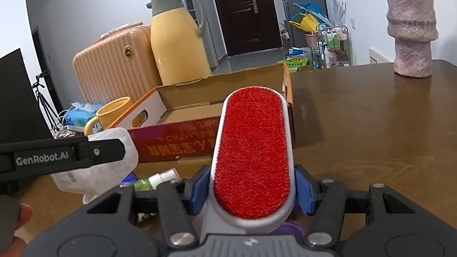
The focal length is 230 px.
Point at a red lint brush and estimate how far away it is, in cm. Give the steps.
Position in the image: (252, 181)
Endpoints: (213, 158), (293, 170)
Size in the image = √((293 − 213)² + (170 − 158)²) = 81 px
Actual size ≈ 4.7 cm
Distance from the camera = focal length × actual size / size in the image = 230 × 4.7 / 81 = 13.3 cm
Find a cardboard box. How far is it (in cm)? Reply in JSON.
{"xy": [173, 123], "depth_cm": 32.8}
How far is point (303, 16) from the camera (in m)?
2.55
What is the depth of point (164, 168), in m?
0.35
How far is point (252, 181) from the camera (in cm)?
12.2
